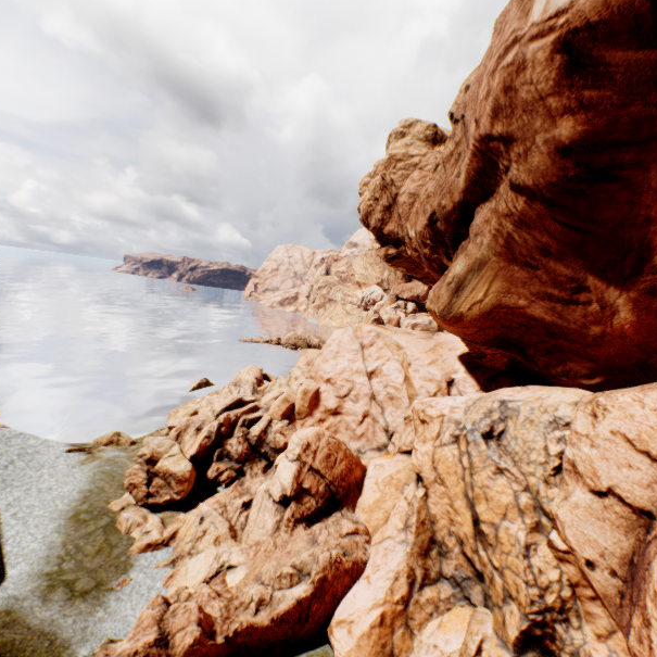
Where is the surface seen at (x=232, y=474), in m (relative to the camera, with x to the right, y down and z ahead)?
(-5.41, 8.27, 19.82)

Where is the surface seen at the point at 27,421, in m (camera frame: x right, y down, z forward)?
(-22.11, 6.89, 25.80)

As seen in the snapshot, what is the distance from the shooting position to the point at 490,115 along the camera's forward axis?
9.96 meters

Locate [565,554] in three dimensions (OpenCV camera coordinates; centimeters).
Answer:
(648, 618, 946)

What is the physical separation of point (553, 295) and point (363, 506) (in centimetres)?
1165

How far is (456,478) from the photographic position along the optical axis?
40.9 ft

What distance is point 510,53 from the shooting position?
347 inches

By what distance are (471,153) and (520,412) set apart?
8.57 m

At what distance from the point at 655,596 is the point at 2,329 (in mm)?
67738

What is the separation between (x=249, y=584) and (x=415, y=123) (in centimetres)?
6384

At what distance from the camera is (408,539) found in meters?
13.2

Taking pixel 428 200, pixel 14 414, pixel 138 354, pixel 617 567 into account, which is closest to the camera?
pixel 617 567

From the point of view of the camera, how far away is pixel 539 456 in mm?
10491

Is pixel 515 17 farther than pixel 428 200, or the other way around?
pixel 428 200

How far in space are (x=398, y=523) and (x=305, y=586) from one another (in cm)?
407

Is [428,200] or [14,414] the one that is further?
[14,414]

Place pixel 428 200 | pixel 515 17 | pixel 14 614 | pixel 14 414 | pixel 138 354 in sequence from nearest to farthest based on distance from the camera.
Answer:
pixel 515 17 → pixel 14 614 → pixel 428 200 → pixel 14 414 → pixel 138 354

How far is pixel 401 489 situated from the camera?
1546 centimetres

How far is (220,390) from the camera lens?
27189 millimetres

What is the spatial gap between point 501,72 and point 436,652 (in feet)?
57.4

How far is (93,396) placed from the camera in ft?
104

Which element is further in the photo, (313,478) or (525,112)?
(313,478)

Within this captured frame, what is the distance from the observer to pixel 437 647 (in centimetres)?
1136
